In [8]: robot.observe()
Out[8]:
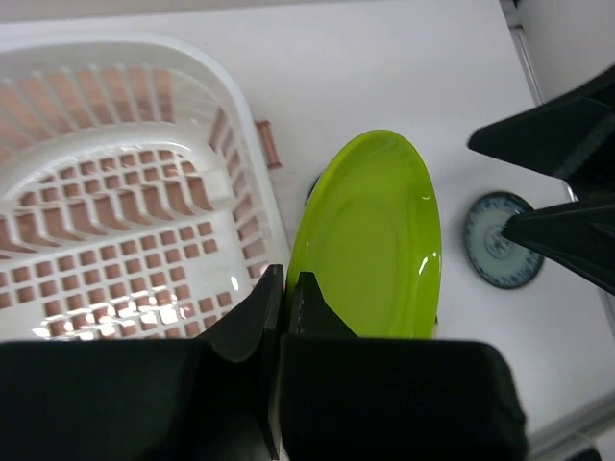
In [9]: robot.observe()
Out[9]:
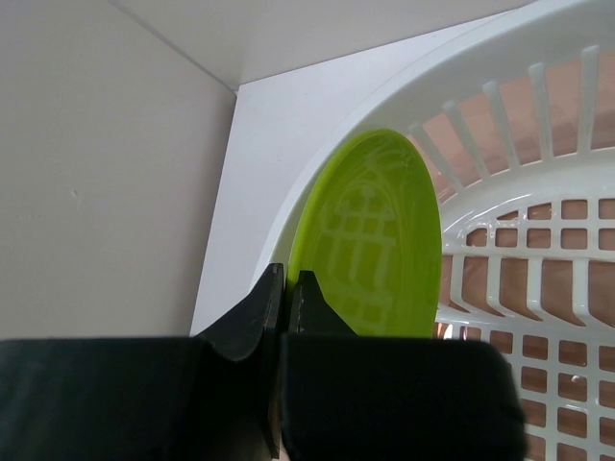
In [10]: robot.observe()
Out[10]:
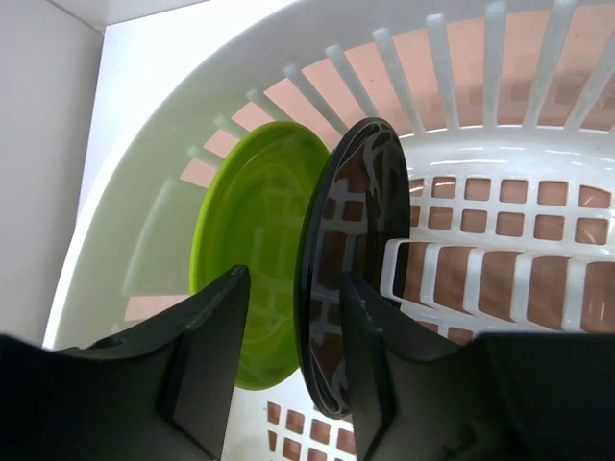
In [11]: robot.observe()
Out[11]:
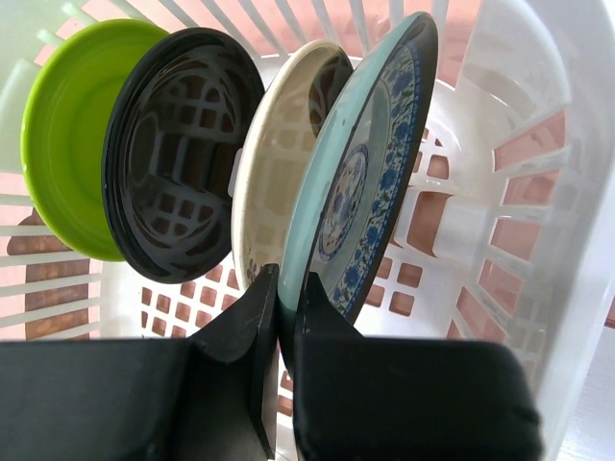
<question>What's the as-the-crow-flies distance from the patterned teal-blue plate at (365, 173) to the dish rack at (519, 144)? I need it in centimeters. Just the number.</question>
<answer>7.9</answer>
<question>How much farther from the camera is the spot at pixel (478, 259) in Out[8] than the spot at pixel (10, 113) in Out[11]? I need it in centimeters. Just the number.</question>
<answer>33.4</answer>
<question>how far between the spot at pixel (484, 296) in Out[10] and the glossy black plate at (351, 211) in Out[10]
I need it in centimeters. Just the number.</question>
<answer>9.8</answer>
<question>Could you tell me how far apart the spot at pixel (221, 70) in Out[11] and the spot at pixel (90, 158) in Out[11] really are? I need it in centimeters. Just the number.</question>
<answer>9.6</answer>
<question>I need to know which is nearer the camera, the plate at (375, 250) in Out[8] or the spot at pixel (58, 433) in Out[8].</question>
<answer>spot at pixel (58, 433) in Out[8]</answer>
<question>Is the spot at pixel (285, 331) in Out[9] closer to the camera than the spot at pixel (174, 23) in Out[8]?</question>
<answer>Yep</answer>
